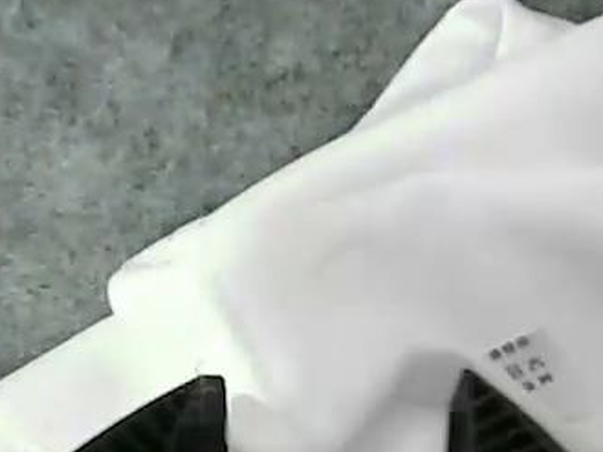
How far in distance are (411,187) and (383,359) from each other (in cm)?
2.7

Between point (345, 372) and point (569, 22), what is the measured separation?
64mm

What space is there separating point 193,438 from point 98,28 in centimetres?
6.6

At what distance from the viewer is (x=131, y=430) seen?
0.364 ft

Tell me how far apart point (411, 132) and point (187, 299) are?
0.144ft

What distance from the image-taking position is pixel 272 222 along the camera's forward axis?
0.128m

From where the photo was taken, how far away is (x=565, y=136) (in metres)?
0.123

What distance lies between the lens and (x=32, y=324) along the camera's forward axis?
147mm

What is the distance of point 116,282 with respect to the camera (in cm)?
14.3

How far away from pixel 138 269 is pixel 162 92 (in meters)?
0.030

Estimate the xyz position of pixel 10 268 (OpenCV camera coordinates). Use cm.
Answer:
(-5.1, 0.7, 14.4)

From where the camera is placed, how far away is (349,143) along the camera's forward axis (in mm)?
127

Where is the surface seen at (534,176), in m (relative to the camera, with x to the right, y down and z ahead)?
(0.034, -0.007, 0.124)

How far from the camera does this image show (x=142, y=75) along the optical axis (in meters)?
0.135

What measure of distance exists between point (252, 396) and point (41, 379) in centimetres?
4.1

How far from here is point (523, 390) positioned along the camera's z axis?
0.131 meters

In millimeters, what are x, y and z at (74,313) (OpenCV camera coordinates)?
(-40, 16, 146)

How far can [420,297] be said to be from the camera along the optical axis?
5.07 inches
